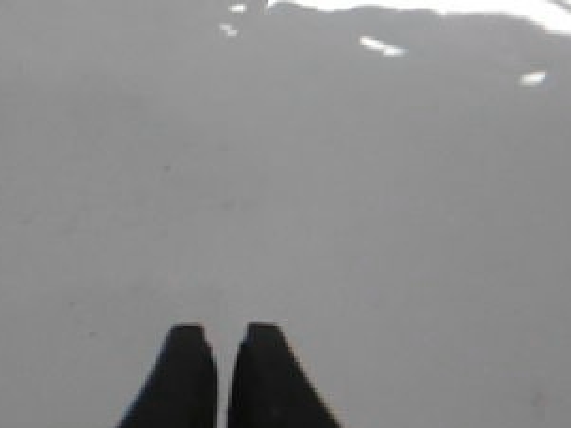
Comparing the spot at (485, 189) with the spot at (223, 410), the nearer to the camera is the spot at (223, 410).
Relative to the camera, the spot at (266, 368) sits at a depth of 4.0 inches.
The distance of the spot at (223, 278) from the spot at (223, 410) is about 1.4 inches.
